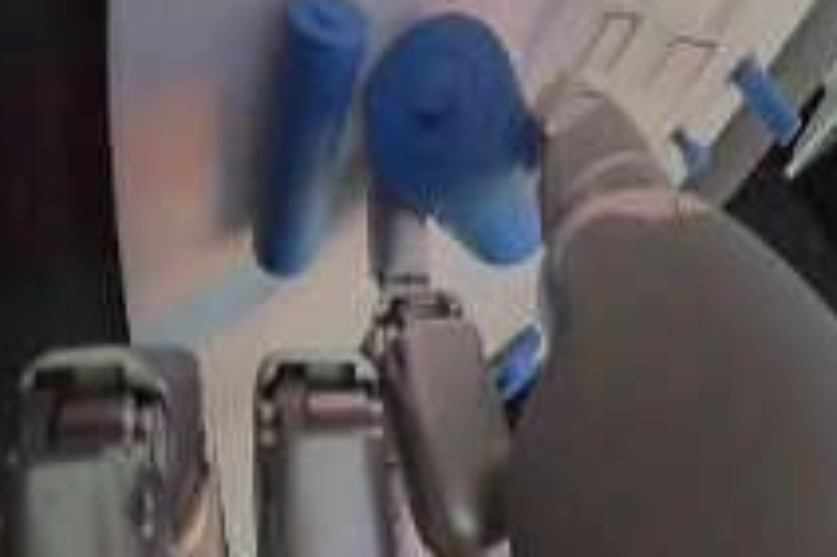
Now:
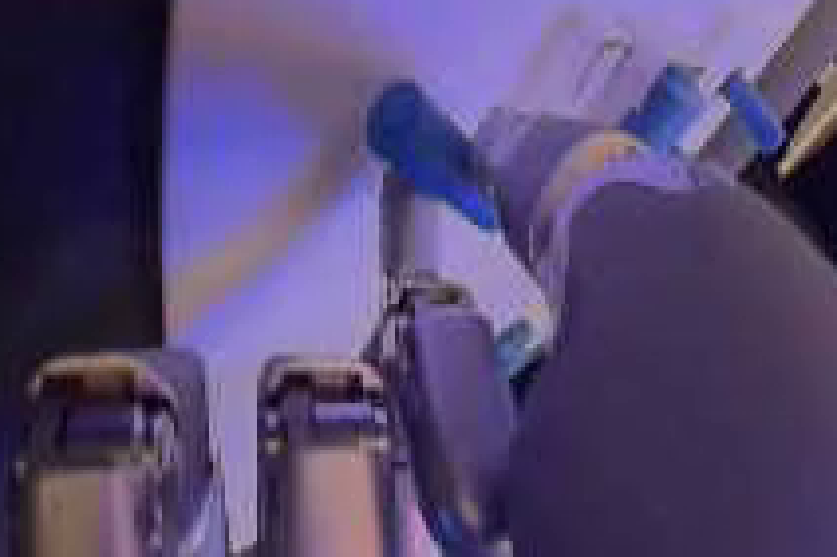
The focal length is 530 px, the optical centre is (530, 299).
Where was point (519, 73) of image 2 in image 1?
[515, 47]
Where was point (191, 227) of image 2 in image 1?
[146, 218]
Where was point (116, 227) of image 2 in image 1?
[60, 217]
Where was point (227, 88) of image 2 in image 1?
[176, 53]
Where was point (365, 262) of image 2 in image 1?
[351, 265]
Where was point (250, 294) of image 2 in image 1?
[222, 297]
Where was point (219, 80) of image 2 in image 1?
[166, 44]
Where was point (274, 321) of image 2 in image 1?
[252, 328]
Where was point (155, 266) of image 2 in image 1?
[110, 263]
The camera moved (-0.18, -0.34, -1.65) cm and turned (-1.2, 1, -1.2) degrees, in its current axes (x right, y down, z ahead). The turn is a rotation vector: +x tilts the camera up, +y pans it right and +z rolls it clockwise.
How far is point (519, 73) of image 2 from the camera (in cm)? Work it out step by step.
Match in image 1: (515, 47)
Lens distortion: too large to triangulate
Estimated depth: about 15.3 cm
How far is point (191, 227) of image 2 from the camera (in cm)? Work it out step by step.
Match in image 1: (146, 218)
Lens distortion: too large to triangulate
Estimated depth: about 10.3 cm
